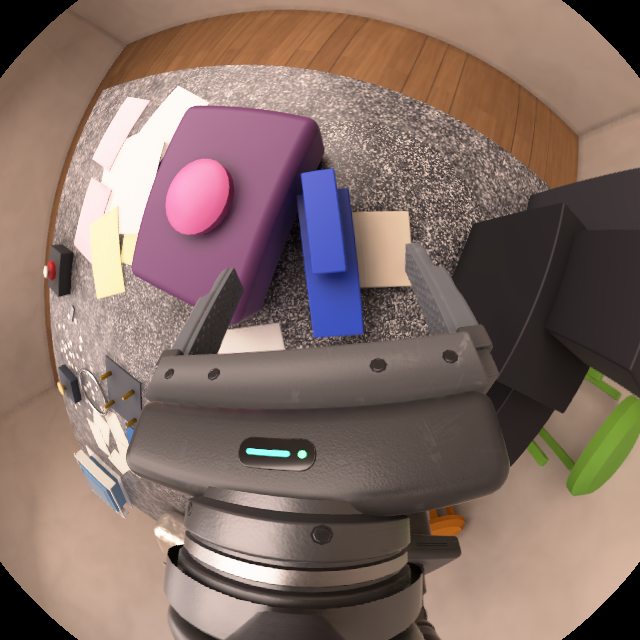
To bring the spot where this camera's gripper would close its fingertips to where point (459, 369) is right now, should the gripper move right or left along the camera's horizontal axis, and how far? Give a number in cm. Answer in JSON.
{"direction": "right", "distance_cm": 3.8}

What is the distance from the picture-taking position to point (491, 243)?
0.216m

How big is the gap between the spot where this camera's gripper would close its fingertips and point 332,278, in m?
0.118

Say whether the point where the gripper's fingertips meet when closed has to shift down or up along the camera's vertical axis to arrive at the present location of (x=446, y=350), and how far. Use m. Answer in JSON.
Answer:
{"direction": "down", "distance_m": 0.043}

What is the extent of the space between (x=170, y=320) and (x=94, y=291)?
27.4cm

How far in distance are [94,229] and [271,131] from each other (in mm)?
478

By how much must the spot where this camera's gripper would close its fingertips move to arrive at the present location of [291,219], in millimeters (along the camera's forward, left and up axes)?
(132, 35, 91)

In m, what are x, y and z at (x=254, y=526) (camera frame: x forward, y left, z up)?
(0.031, 0.012, -0.037)

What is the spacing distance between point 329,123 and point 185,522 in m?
0.407

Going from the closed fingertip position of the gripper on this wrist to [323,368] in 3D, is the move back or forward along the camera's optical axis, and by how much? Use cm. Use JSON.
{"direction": "back", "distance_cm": 8.5}

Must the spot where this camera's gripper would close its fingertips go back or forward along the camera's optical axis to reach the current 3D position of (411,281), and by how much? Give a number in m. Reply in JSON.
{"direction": "back", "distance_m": 0.018}

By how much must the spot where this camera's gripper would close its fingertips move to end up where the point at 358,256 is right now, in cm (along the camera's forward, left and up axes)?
(15.0, -5.0, 4.8)

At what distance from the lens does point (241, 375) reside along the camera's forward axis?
0.069m

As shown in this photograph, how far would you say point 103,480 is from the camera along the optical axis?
1.762ft

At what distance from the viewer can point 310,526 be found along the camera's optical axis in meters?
0.032

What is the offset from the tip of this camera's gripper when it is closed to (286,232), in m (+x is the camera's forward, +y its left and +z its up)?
(0.138, 0.041, 0.076)

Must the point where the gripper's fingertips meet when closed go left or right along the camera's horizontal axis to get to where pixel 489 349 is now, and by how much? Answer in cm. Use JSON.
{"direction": "right", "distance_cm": 6.3}

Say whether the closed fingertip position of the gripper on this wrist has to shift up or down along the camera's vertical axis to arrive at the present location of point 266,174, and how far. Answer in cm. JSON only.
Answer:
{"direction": "up", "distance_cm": 11.7}

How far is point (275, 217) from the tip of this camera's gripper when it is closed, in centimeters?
12.0

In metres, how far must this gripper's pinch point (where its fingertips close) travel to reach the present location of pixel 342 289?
0.121
